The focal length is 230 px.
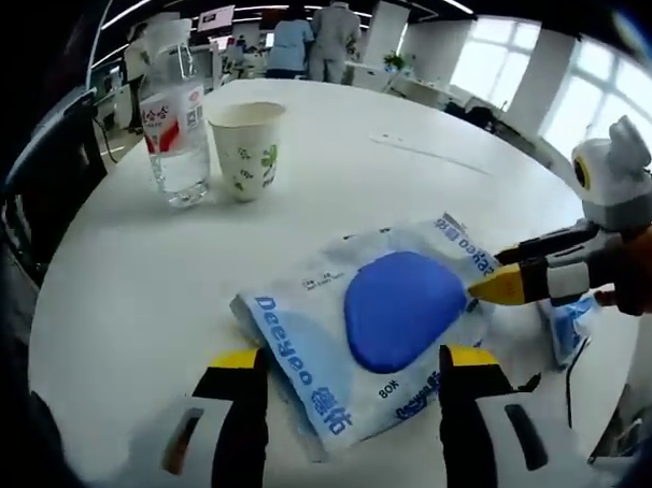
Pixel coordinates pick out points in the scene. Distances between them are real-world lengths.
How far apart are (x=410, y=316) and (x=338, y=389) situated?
68mm

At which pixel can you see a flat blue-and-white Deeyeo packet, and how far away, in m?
(378, 321), 0.136 m

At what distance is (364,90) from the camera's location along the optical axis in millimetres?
722

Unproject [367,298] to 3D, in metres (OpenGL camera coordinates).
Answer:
(0.027, -0.036, -0.146)

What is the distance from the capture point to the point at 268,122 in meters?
0.156

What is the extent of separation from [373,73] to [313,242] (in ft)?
9.753

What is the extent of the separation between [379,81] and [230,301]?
305.8cm

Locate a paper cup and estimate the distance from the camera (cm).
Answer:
[246,149], 16.5 cm

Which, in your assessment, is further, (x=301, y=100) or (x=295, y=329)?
(x=301, y=100)

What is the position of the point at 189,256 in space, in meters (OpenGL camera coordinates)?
(-0.110, -0.009, -0.161)

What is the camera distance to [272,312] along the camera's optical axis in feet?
0.427

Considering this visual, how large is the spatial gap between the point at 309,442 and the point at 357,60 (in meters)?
5.895

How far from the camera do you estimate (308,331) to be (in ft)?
0.426

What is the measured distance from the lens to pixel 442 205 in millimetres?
258

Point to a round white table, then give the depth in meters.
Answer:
(302, 182), 0.244 meters

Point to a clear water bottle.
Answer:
[173,123]

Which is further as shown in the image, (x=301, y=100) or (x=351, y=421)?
(x=301, y=100)

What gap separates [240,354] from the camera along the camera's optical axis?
0.096 meters

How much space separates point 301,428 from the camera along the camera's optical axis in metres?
0.096

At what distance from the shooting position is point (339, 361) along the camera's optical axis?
0.395ft

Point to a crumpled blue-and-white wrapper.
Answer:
(566,321)

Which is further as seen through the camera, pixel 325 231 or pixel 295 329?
pixel 325 231
